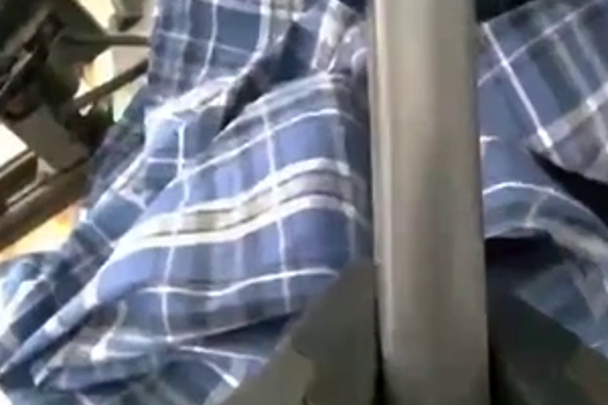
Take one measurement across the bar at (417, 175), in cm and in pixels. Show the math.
Actual size ≈ 1.2 cm
Opposite edges: (373, 177), (478, 174)
Apparent size = √((478 − 373)² + (177 − 174)²) = 105 px
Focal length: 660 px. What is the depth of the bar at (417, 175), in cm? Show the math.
Depth = focal length × actual size ÷ apparent size = 660 × 1.2 ÷ 105 = 7.5 cm
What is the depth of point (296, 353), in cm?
7.0
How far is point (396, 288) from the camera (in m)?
0.074
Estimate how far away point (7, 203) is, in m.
0.444
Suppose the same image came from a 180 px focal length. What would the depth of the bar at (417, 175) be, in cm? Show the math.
Depth = focal length × actual size ÷ apparent size = 180 × 1.2 ÷ 105 = 2.1 cm
